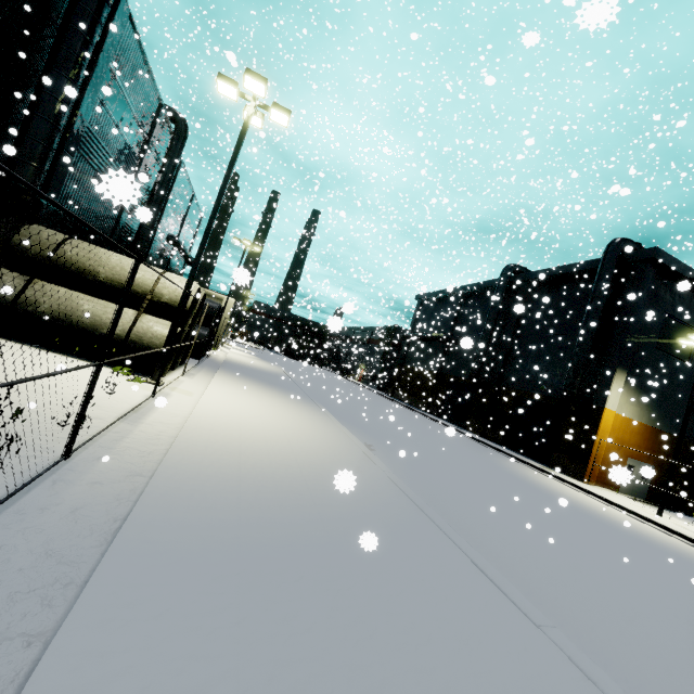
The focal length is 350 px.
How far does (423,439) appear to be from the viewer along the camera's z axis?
63.9ft

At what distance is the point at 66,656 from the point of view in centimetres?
224

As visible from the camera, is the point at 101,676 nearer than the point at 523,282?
Yes

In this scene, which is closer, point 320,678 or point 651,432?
point 320,678

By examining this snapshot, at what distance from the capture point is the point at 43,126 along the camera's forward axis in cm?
1197

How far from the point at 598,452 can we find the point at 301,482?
23.3 m

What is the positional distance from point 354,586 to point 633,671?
4.04m

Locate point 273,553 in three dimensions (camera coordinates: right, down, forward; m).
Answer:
(-0.85, 2.41, 4.05)

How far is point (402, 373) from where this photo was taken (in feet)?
165

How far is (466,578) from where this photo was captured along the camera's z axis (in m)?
4.97

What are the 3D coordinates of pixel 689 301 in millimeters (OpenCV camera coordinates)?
(24248, -3190, 24594)

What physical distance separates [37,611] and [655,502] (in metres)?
33.9

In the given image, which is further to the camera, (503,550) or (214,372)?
(214,372)

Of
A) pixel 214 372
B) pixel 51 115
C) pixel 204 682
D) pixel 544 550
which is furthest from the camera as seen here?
pixel 214 372

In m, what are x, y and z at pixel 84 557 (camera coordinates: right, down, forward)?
(-2.46, 1.98, 3.25)

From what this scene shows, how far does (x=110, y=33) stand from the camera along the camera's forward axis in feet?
50.8

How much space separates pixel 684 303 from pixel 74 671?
3428 centimetres

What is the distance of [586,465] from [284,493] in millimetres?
23547

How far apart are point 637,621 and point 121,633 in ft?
26.2

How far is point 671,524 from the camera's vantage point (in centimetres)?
1692

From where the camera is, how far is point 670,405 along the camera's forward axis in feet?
80.6

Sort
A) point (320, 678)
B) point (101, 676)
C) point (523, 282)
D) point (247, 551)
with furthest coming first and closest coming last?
point (523, 282) > point (247, 551) > point (320, 678) > point (101, 676)

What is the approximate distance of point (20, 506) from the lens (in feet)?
12.0
